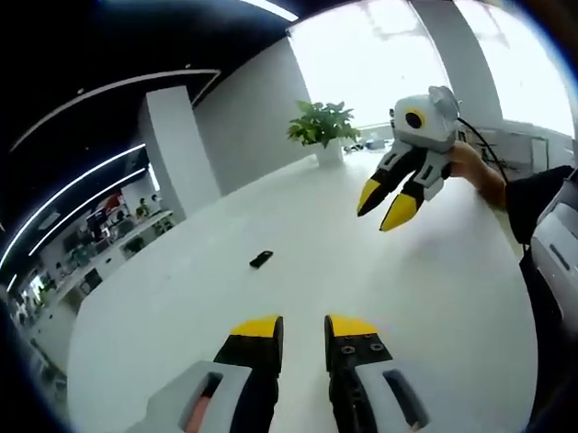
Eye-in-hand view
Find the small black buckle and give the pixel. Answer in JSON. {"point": [261, 259]}
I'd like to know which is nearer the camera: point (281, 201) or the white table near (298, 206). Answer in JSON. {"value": "white table near (298, 206)"}
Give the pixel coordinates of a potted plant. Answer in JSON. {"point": [323, 124]}
